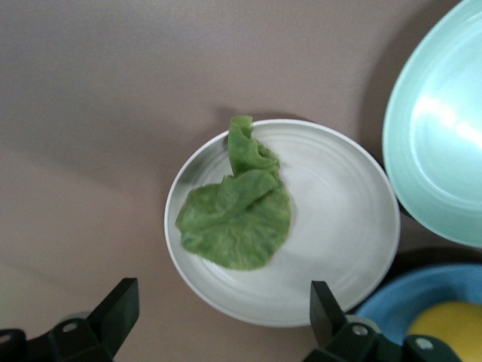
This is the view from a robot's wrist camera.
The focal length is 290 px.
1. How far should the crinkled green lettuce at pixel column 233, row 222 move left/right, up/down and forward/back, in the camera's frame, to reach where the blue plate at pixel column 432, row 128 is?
right by 15.5 centimetres, up by 7.7 centimetres, back by 4.1 centimetres
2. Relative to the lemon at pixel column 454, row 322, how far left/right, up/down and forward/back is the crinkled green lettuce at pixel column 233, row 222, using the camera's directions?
left by 18.8 centimetres, up by 8.3 centimetres, forward by 1.7 centimetres
